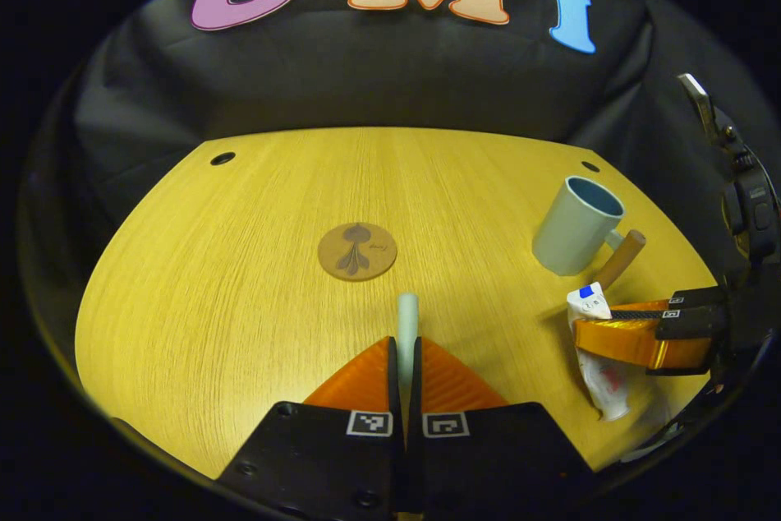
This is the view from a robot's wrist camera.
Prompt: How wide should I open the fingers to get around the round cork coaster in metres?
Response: ~0.078 m

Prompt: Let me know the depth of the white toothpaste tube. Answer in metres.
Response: ~0.152 m

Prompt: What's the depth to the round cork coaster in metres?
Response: ~0.257 m

